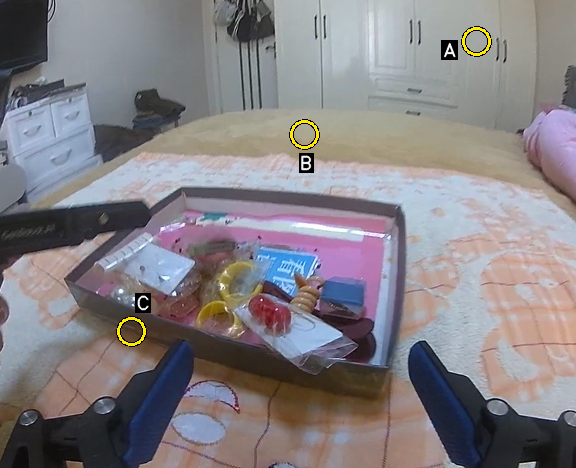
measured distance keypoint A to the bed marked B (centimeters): 223.0
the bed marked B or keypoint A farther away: keypoint A
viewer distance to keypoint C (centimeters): 22.4
